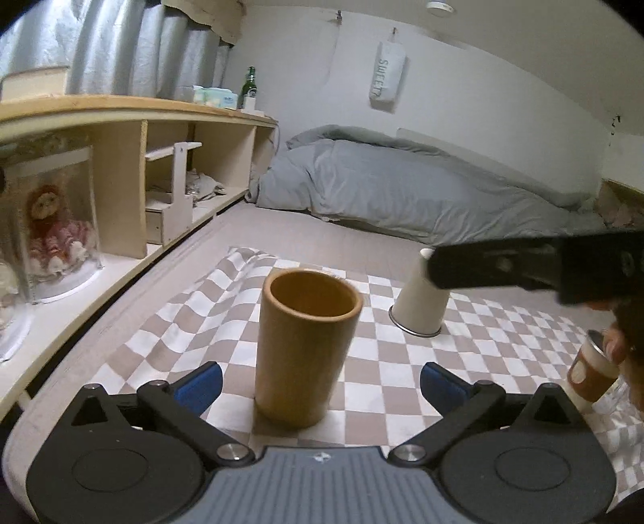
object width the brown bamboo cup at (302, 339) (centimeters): 6.4
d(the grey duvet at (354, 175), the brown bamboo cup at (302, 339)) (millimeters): 948
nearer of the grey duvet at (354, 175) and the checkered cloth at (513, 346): checkered cloth
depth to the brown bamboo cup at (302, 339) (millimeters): 189
